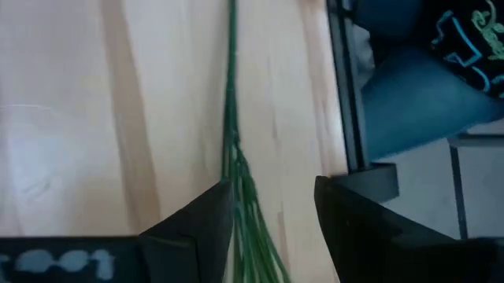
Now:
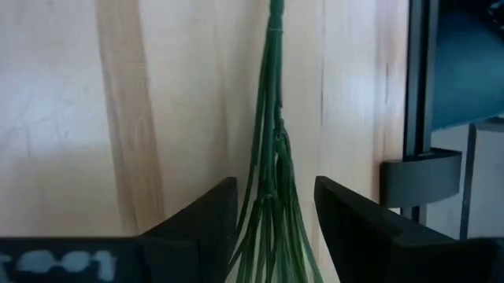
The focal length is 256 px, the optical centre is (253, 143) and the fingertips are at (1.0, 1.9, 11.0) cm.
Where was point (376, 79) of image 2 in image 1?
[315, 112]
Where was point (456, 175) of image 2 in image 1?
[394, 182]
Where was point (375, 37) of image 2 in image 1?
[310, 82]
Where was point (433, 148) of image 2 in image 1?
[373, 163]
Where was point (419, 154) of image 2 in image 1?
[361, 168]
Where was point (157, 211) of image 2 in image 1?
[155, 214]
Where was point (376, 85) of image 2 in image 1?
[316, 116]
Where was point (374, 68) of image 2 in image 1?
[313, 104]
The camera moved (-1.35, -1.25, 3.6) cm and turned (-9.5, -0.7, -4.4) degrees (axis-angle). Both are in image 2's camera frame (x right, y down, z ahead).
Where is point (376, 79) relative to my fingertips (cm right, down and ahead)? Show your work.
Same point in image 1: (315, 112)
Lens distortion: small
Corrected for the turn = (315, 112) rotated by (9.5, 0.7, 4.4) degrees = (324, 73)
Shift in x = 324 - 376 = -52 px
Pixels from centre = 324 - 253 = 71 px
Depth = (focal length * move right - pixels from centre * move ahead) / shift = (256 * (-1.35) - 71 * 3.6) / (-52) = (-345.6 - 255.6) / (-52) = -601.2 / (-52) = 11.6 cm
Right of the camera = (x - centre x) * depth / focal length = (376 - 253) * 11.6 / 256 = 5.6 cm
Down from the camera = (y - centre y) * depth / focal length = (79 - 143) * 11.6 / 256 = -2.9 cm
From the fingertips = (right, down, depth) - fingertips = (5.6, -2.9, 11.6) - (1.0, 1.9, 11.0) = (4.6, -4.8, 0.6) cm
Is that point where the fingertips would close? no
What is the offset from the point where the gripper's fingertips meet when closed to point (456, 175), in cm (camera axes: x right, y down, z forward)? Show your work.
Same point in image 1: (394, 182)
Lens distortion: small
Corrected for the turn = (394, 182) rotated by (9.5, 0.7, 4.4) degrees = (394, 150)
Shift in x = 394 - 456 = -62 px
Pixels from centre = 394 - 253 = 141 px
Depth = (focal length * move right - pixels from centre * move ahead) / shift = (256 * (-1.35) - 141 * 3.6) / (-62) = (-345.6 - 507.6) / (-62) = -853.2 / (-62) = 13.8 cm
Right of the camera: about 11.1 cm
Down from the camera: about 1.7 cm
From the fingertips = (right, down, depth) - fingertips = (11.1, 1.7, 13.8) - (1.0, 1.9, 11.0) = (10.1, -0.2, 2.8) cm
Is that point where the fingertips would close? no
